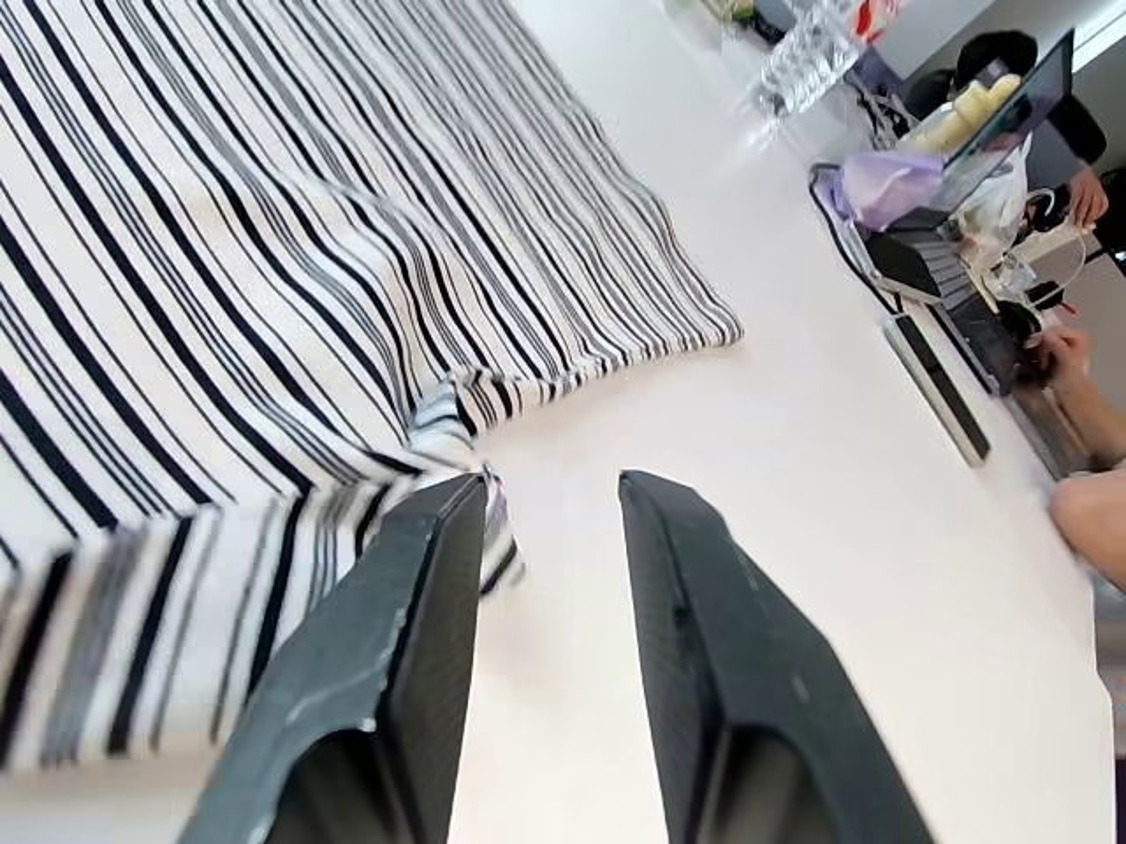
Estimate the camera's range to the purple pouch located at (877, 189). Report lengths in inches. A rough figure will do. 22 inches from the camera.
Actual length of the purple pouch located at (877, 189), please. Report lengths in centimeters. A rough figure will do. Somewhere around 11 centimeters.
